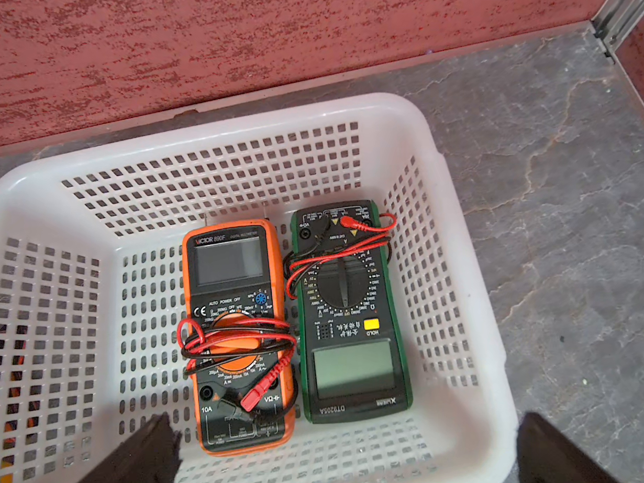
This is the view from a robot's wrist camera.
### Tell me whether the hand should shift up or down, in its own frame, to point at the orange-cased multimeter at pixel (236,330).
down

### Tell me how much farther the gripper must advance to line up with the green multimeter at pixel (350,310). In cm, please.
approx. 17.6 cm

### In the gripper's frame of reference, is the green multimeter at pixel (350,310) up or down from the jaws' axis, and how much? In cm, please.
down: 9.6 cm

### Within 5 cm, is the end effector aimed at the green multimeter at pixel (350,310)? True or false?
false

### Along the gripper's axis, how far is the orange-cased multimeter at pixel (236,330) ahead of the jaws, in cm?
approx. 15.6 cm

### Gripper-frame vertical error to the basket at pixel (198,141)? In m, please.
up: 0.026 m

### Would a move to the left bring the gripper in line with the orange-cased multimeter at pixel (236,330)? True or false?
true

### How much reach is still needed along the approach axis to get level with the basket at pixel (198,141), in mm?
approx. 218 mm

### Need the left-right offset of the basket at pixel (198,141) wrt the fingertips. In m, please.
left: 0.115 m

